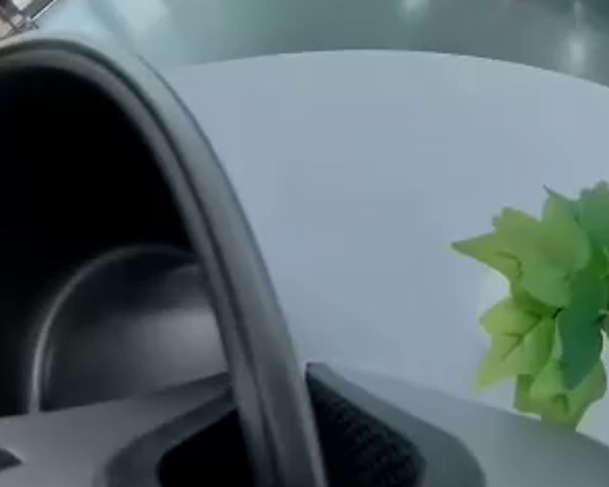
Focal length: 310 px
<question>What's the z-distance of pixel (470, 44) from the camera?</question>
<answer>approx. 3.9 feet</answer>
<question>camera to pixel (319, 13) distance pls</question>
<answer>approx. 4.3 feet</answer>
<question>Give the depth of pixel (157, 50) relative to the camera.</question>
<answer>approx. 4.5 feet</answer>
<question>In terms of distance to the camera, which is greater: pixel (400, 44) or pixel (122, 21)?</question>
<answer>pixel (122, 21)</answer>
